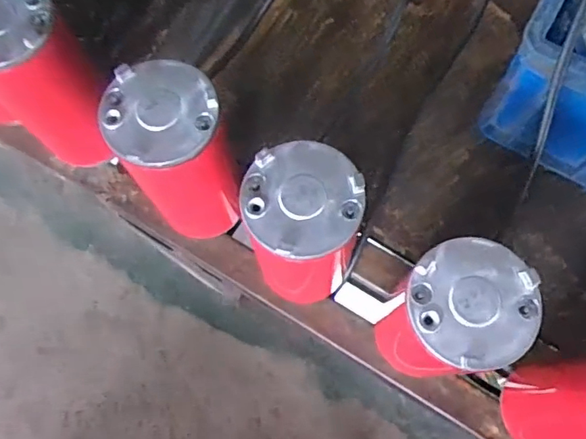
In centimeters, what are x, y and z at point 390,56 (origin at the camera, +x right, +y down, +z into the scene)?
(10.3, -17.1, 54.3)

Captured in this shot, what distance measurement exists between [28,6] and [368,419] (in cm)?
111.5

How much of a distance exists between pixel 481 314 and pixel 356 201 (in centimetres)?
9.7

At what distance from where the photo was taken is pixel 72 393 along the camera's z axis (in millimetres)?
1229

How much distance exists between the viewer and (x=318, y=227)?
31.0cm

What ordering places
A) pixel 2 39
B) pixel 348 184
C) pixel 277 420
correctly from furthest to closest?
pixel 277 420
pixel 2 39
pixel 348 184

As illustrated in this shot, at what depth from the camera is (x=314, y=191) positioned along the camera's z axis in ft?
1.04

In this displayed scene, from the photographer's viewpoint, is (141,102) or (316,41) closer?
(141,102)

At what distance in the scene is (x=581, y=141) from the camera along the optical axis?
44.9cm

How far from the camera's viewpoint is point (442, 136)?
510 mm

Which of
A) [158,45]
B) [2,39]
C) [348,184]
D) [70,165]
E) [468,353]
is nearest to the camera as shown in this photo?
[468,353]

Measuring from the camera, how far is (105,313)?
130.6 centimetres

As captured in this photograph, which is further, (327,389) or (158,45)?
(327,389)

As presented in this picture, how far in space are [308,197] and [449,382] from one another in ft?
0.78

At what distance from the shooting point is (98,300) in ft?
4.32

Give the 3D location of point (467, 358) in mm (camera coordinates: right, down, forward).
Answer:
(97, 77, 284)

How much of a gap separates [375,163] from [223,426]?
3.139 feet

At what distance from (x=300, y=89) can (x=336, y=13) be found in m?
0.10

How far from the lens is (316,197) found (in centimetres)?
31.7

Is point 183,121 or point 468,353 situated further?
point 183,121

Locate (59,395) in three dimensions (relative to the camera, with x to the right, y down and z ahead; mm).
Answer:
(-530, 402, 1206)

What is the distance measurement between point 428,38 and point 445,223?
0.20 metres

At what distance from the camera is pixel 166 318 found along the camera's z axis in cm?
132.4
